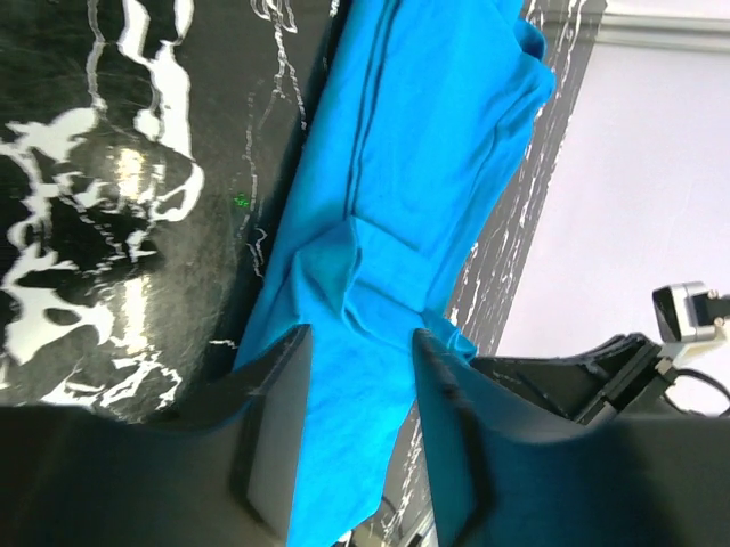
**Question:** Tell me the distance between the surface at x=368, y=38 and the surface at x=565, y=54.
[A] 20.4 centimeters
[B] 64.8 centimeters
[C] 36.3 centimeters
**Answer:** C

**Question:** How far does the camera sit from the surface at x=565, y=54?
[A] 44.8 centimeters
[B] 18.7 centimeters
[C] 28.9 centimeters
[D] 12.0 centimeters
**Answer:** A

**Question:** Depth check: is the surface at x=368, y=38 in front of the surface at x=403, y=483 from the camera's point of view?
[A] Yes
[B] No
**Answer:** A

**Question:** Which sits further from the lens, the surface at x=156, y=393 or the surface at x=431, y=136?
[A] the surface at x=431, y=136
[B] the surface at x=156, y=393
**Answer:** A

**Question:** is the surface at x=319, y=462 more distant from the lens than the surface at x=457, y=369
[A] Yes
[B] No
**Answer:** A

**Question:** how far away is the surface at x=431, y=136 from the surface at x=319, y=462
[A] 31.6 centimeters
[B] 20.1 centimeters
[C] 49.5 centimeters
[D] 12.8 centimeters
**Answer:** B

